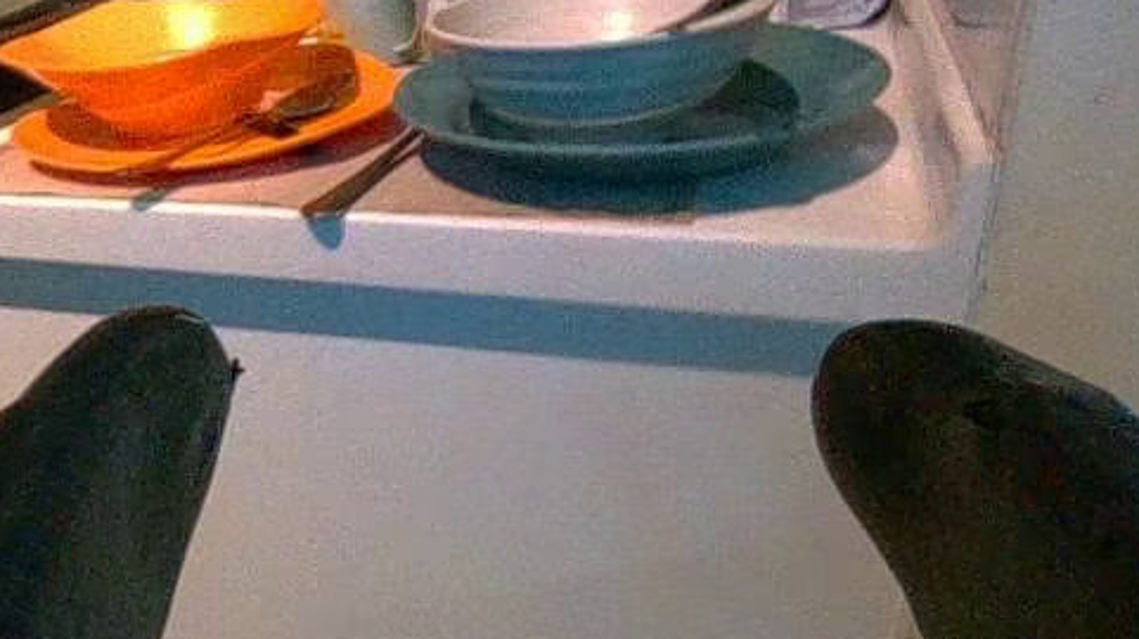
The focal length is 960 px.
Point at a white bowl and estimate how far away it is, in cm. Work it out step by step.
Location: (621, 76)
Opposite edges: (459, 66), (753, 40)
Apparent size = sqrt((753 - 459)^2 + (66 - 40)^2) = 295 px
Physical size: about 12.3 cm
Depth = focal length * physical size / apparent size = 960 * 12.3 / 295 = 40.0 cm
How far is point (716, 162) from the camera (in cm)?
40.0
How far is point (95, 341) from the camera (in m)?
0.086
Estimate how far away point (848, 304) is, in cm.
36.1
